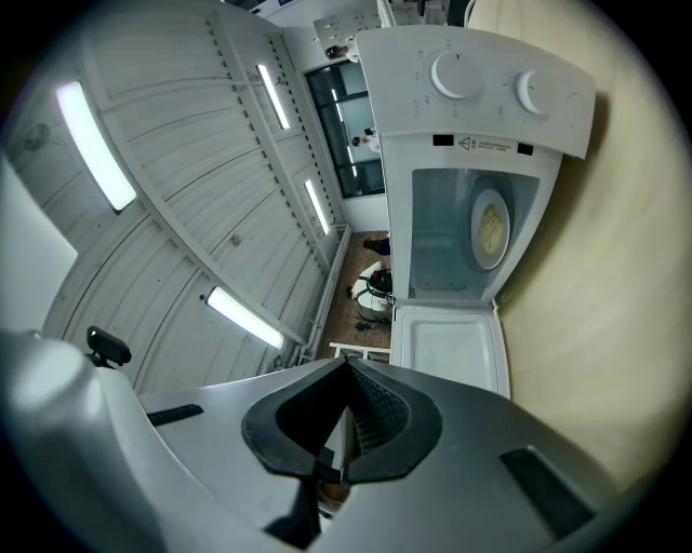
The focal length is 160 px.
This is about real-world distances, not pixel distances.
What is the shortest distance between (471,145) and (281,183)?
320.7 cm

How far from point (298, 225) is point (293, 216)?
22.0cm

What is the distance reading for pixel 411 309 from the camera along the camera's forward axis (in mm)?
351

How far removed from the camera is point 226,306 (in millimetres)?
1375

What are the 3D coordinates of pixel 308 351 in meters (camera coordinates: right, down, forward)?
(-0.680, 1.325, 2.671)

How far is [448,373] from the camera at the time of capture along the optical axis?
10.22 inches

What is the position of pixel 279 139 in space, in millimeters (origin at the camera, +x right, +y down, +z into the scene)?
(-1279, -2566, 2414)

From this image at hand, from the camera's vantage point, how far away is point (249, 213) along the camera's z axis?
2053mm

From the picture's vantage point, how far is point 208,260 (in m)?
1.305

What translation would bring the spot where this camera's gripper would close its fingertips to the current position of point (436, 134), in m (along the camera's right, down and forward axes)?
(0.099, -0.200, 0.019)

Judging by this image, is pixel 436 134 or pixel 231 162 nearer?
pixel 436 134

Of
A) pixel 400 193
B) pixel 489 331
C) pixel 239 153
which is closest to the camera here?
pixel 400 193

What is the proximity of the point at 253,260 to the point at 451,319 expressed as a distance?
2.425 metres

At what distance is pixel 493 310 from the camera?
297 mm

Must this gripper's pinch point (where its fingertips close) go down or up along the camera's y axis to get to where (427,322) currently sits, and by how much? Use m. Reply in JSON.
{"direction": "down", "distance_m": 0.048}

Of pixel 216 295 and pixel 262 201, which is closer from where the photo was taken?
pixel 216 295

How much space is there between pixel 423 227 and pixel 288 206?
9.791ft

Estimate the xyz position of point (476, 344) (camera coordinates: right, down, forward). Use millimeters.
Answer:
(268, 142, 274)

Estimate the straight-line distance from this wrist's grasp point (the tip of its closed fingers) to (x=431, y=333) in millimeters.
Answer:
287

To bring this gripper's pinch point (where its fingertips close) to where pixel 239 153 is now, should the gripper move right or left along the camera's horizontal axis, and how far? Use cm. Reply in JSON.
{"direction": "left", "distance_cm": 152.5}

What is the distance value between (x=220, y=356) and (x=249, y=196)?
7.165 feet

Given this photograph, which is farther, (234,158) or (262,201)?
(262,201)

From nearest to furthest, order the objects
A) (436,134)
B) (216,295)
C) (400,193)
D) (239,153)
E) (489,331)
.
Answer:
(436,134)
(400,193)
(489,331)
(216,295)
(239,153)

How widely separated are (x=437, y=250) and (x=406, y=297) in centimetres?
20.8

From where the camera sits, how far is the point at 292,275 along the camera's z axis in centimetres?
296.4

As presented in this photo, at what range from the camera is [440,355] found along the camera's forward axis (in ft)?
0.929

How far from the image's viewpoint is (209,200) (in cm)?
146.7
